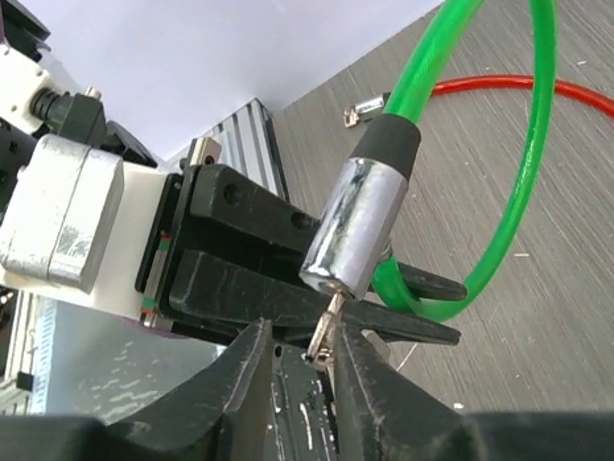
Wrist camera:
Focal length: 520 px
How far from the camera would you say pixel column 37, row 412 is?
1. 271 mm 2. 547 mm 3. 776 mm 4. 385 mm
3. 776 mm

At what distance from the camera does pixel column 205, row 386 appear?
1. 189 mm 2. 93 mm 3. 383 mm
2. 93 mm

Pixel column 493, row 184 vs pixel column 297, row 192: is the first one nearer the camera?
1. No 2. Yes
2. Yes

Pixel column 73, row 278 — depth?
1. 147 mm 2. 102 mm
1. 147 mm

